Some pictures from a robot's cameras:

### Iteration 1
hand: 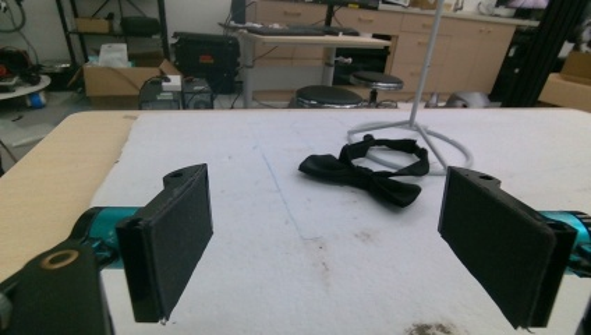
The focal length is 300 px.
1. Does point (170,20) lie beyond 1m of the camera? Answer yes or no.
yes
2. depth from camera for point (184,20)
2.79m
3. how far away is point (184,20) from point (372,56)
1.78m
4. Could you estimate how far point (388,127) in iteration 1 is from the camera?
0.40m

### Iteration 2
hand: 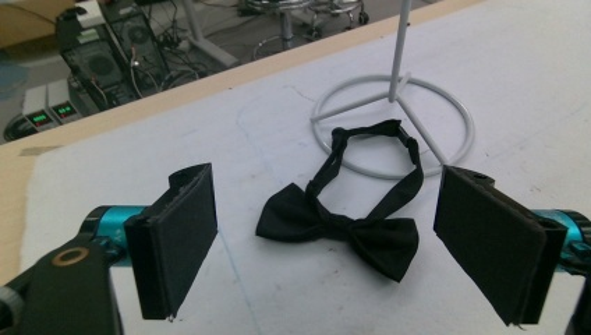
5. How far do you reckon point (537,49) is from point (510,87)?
0.09m
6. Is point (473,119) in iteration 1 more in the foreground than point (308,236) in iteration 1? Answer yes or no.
no
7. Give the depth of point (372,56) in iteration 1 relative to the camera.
2.81m
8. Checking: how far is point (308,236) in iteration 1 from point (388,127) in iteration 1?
0.25m
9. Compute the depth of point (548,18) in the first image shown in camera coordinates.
1.28m
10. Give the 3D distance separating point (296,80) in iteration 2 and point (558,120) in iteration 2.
0.24m
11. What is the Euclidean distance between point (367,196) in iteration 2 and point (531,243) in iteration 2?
0.16m
